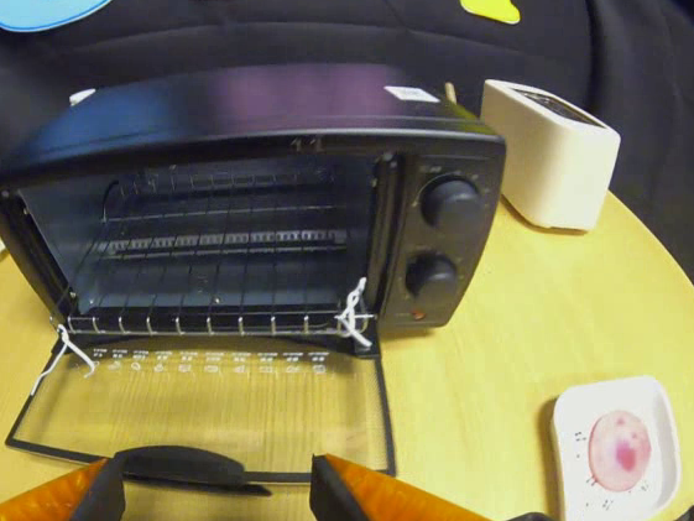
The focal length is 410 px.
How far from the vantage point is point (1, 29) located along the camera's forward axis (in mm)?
431

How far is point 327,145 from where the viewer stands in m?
0.205

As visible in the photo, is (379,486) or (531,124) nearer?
(379,486)

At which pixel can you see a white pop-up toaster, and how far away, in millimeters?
[548,154], 417 millimeters

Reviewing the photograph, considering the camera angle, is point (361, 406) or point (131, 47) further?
point (131, 47)

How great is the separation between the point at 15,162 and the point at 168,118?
0.106 m

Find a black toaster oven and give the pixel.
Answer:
[245,197]

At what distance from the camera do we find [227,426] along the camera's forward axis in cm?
25.5

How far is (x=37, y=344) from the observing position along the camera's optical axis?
0.992 feet

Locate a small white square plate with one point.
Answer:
(653, 401)

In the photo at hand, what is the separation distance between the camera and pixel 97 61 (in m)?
0.555

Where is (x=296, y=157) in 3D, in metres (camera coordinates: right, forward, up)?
(-0.024, 0.208, 0.062)

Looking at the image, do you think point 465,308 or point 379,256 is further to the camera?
point 465,308

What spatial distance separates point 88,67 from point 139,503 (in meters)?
0.778

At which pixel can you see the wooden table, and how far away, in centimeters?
[530, 333], 35.4 centimeters

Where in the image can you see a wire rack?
(208, 259)

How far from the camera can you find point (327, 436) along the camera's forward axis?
0.851 feet

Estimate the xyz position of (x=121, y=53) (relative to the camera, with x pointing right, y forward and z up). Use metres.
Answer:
(-0.361, 0.563, 0.450)

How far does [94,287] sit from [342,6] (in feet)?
2.248

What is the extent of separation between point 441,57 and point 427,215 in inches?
26.12

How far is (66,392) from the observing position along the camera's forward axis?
25.7 centimetres

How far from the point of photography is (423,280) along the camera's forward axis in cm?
26.8
